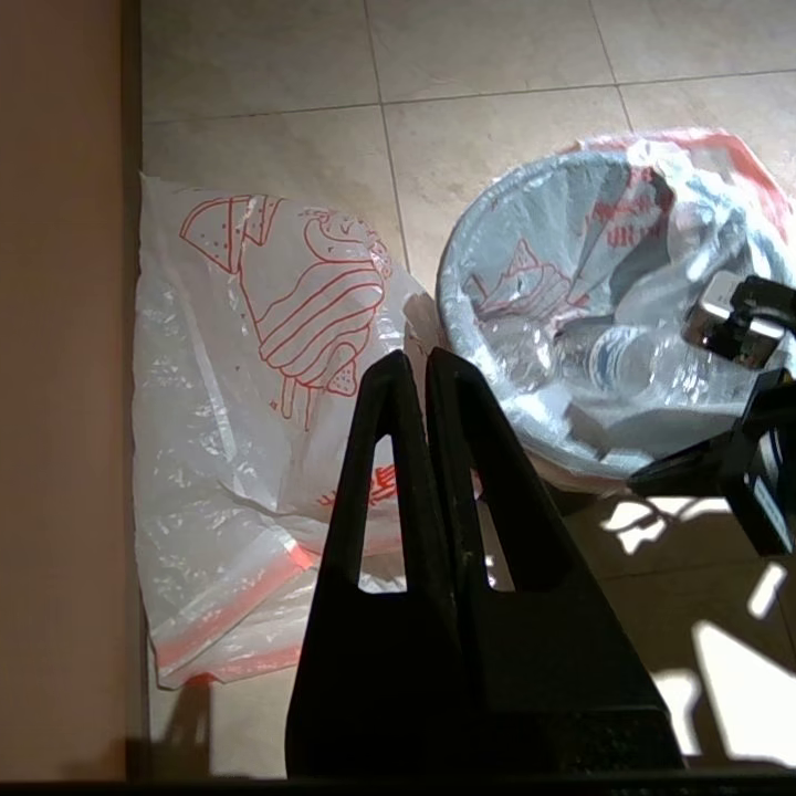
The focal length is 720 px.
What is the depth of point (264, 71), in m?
0.941
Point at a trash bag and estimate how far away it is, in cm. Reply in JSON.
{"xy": [279, 302], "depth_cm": 64.1}
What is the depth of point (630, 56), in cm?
96.5
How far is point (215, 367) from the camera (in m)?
0.664
